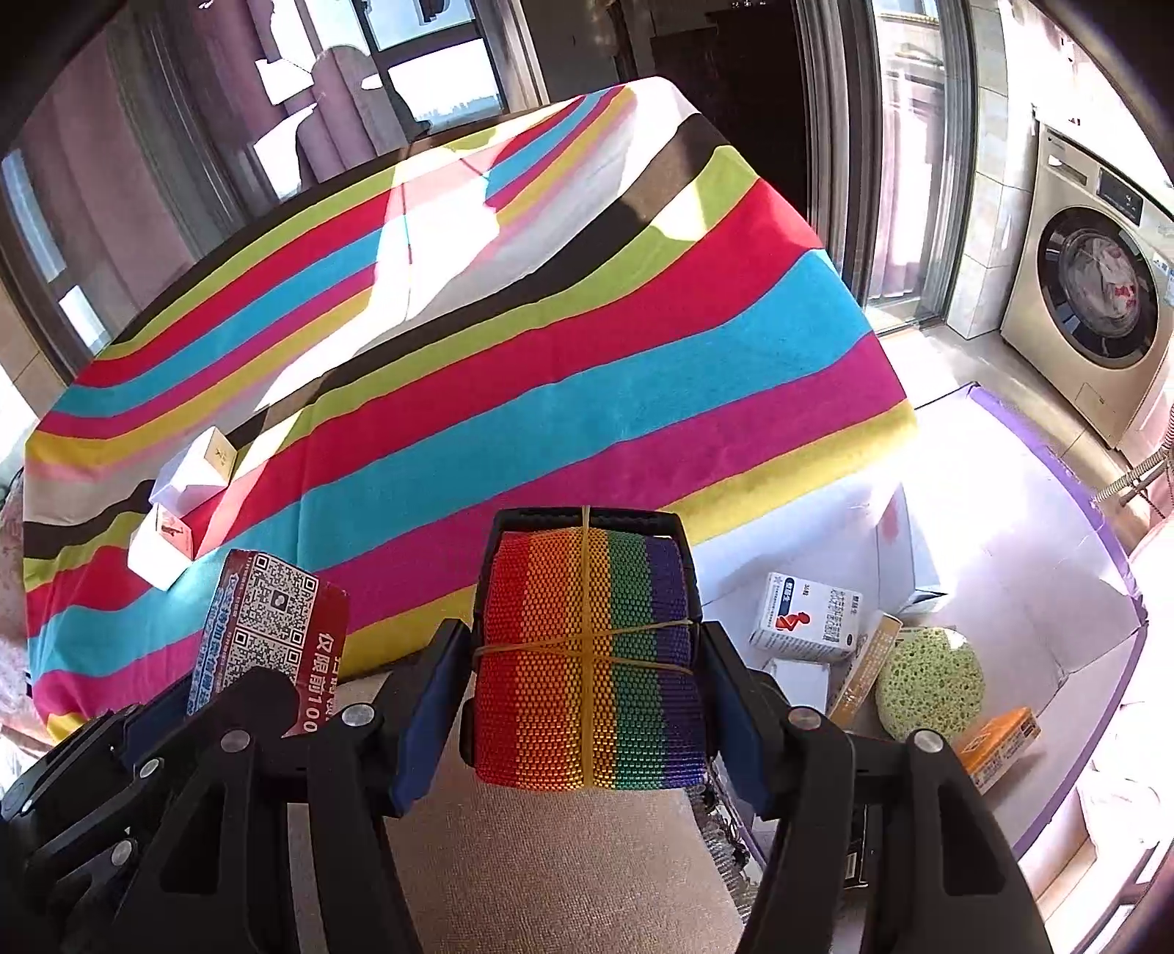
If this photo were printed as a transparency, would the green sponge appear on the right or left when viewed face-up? Right
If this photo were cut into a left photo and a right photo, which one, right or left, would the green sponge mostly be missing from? Left
